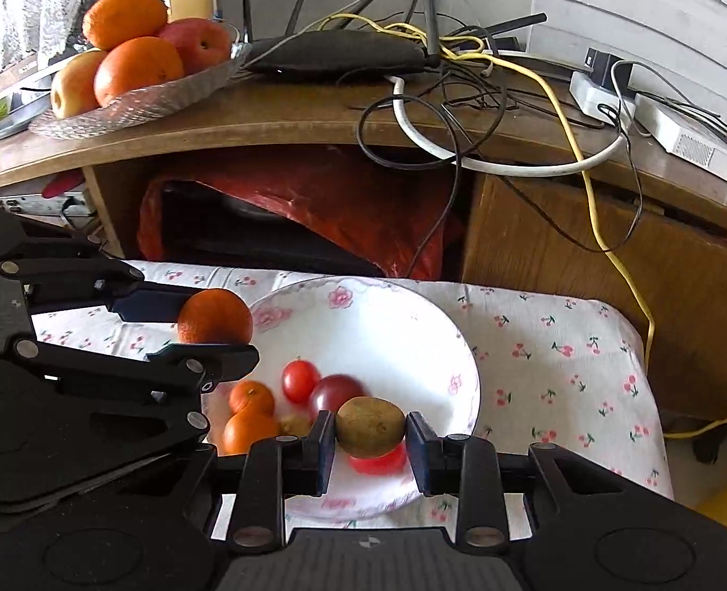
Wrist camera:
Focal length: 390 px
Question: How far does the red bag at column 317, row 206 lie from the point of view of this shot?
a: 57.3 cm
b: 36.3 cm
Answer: b: 36.3 cm

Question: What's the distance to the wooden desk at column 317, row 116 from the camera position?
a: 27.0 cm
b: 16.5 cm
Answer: a: 27.0 cm

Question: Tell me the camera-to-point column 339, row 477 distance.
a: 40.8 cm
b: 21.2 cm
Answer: b: 21.2 cm

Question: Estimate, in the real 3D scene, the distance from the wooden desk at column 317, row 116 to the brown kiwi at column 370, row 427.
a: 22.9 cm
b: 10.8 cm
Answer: a: 22.9 cm

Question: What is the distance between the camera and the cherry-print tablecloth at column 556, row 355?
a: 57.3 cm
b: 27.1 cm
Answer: b: 27.1 cm

